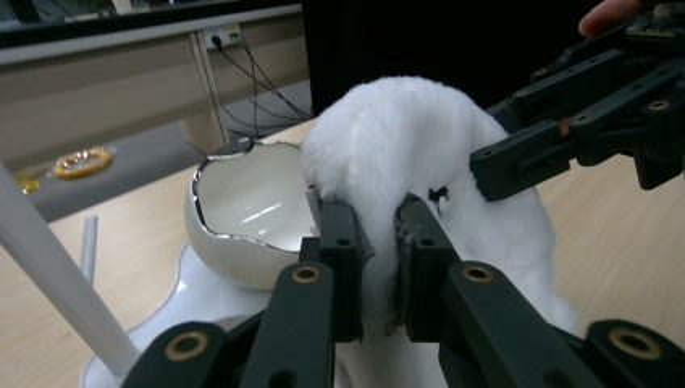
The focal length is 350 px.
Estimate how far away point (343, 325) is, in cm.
8.3
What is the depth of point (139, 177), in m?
1.861
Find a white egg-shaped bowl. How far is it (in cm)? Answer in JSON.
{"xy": [238, 177], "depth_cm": 30.2}
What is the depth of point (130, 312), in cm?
30.3
